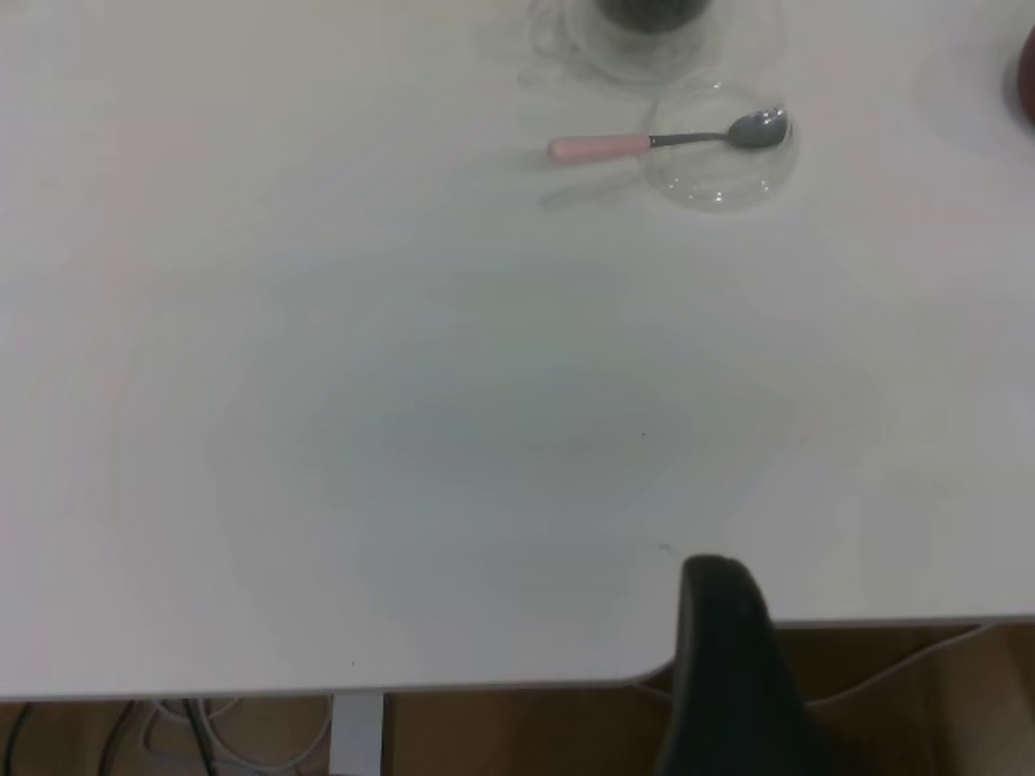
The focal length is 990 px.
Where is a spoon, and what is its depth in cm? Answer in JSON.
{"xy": [756, 130], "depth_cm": 56.5}
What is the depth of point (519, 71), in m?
0.596
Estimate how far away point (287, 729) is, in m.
1.239
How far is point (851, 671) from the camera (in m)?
1.254
